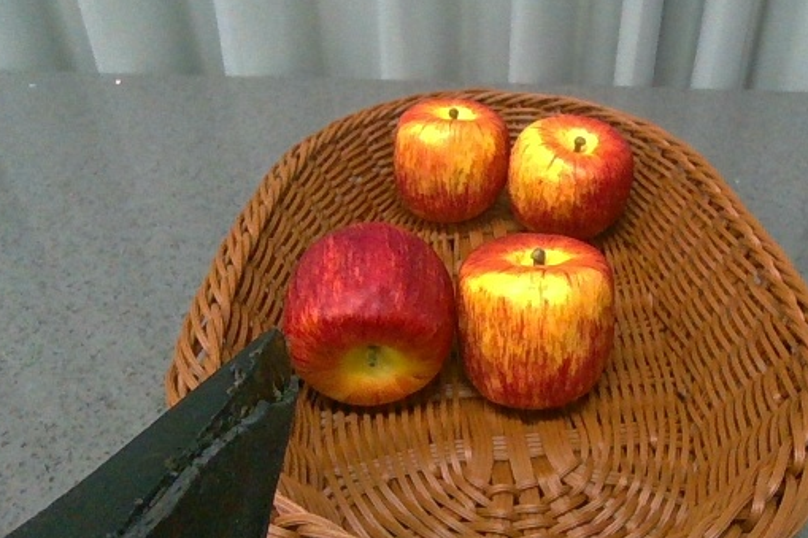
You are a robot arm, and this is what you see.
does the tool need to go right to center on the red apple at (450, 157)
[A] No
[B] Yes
[A] No
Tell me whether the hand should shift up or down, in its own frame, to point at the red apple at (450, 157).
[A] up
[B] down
[B] down
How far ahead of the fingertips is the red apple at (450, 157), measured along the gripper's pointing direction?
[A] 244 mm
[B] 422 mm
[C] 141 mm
[A] 244 mm
